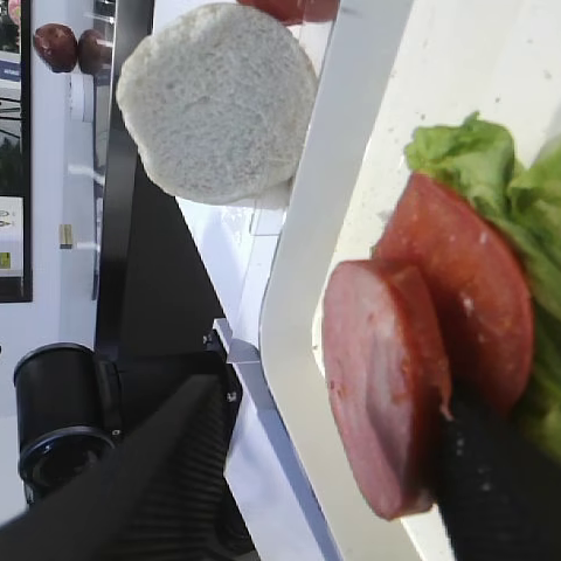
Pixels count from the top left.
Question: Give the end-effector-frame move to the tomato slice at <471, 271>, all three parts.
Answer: 0.030 m right, 0.029 m up, 0.011 m forward

